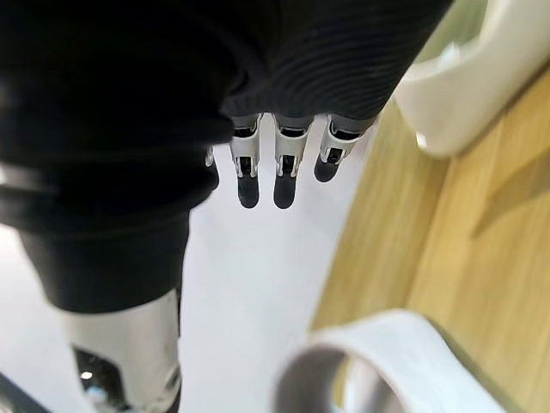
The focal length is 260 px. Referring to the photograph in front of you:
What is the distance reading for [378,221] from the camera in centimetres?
26.7

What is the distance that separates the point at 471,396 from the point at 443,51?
0.198 metres

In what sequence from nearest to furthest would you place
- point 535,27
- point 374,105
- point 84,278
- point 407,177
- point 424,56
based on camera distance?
point 84,278, point 374,105, point 535,27, point 424,56, point 407,177

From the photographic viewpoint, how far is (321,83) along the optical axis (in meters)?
0.066

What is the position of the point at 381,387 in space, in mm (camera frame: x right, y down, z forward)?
(73, 111, 167)

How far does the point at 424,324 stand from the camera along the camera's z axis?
6.20 inches

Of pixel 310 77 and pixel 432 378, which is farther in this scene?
pixel 432 378

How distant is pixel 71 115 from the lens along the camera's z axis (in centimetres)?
3.7

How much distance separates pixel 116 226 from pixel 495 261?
0.143 metres

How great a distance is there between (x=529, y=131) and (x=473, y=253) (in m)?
0.062

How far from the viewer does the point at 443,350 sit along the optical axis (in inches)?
5.17

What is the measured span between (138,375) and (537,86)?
0.186 metres

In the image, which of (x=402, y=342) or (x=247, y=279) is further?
(x=247, y=279)

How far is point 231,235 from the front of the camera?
364 millimetres

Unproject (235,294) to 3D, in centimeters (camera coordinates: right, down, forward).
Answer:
(-4.3, 10.5, 34.6)

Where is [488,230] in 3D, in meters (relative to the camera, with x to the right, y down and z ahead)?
(0.108, 0.007, 0.127)

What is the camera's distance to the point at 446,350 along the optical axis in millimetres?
131

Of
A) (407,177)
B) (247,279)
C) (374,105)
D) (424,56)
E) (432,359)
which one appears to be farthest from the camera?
(247,279)

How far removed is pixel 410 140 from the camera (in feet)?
0.882

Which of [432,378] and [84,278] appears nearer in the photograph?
[84,278]

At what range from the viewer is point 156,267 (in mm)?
52

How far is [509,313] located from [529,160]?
0.215ft

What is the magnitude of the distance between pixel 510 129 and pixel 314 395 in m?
0.196
